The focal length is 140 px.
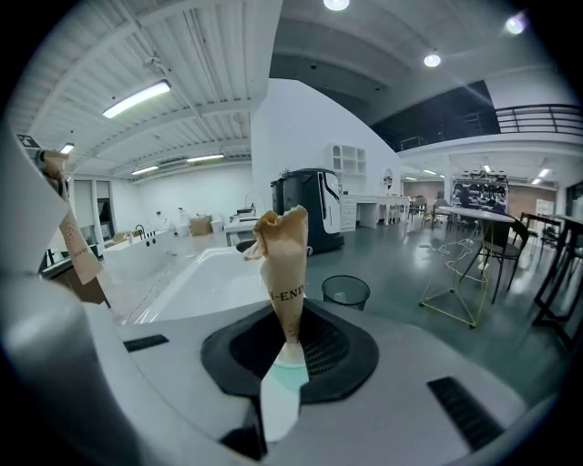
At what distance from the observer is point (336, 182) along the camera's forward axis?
1.72m

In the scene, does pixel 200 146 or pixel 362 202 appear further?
pixel 200 146

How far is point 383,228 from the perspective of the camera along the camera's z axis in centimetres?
295.5

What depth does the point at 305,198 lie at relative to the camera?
1.59m

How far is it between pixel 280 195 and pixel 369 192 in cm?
254.0

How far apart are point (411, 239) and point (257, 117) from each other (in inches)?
128.79

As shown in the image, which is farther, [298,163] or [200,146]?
[200,146]

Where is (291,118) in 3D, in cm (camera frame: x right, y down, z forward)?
(-5.4, -239.6, 244.0)

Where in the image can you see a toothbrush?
(284,274)

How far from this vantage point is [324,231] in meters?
1.72

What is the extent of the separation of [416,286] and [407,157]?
642.4 cm

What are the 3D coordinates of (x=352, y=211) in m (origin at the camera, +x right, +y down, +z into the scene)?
(1.214, -0.415, 2.719)

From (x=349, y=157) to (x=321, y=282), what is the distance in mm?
2916

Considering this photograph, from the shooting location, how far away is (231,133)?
3.04 m

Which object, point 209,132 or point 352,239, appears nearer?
point 352,239

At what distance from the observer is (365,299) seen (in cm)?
57.3

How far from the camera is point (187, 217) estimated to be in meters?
4.79

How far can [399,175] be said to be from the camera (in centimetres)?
367.3
